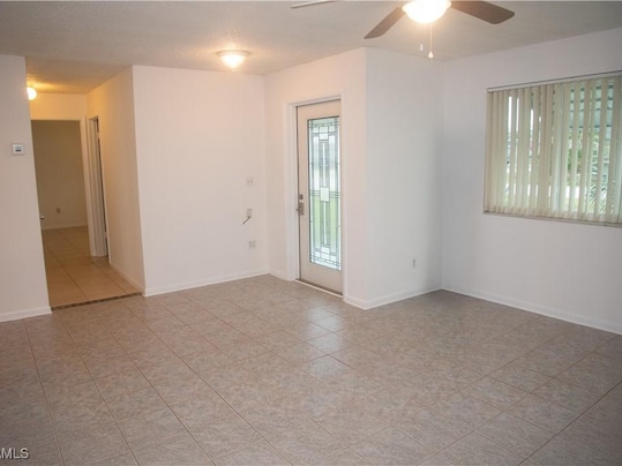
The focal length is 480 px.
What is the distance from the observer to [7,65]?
4.48 meters

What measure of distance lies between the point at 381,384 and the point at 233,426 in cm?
103

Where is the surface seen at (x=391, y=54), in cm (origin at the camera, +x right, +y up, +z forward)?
(78, 172, 460)

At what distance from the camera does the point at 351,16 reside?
3.37 meters

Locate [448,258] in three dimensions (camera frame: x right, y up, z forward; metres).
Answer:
(1.55, -0.29, 5.36)

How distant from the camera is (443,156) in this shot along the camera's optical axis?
17.1ft

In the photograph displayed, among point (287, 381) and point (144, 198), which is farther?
point (144, 198)

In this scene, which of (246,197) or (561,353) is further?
(246,197)

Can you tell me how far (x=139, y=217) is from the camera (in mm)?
5312

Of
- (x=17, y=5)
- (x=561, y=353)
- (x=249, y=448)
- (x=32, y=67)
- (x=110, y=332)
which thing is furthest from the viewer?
(x=32, y=67)

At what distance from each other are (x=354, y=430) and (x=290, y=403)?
1.63ft

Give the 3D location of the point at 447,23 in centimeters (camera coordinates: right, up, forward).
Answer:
(103, 159, 360)

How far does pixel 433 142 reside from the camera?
512 centimetres

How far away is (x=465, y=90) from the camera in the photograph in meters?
4.93

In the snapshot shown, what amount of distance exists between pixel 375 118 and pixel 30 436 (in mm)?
3629

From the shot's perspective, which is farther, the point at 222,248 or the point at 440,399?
the point at 222,248

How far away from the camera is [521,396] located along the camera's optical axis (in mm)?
3029

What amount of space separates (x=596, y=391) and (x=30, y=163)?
5089 millimetres

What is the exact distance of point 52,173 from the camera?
33.8ft

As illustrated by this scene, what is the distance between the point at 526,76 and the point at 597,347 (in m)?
2.45

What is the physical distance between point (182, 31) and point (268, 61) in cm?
138

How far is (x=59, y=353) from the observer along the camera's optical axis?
3.90 m

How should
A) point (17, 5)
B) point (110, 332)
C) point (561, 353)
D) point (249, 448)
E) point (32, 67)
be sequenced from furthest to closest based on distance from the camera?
point (32, 67) → point (110, 332) → point (561, 353) → point (17, 5) → point (249, 448)
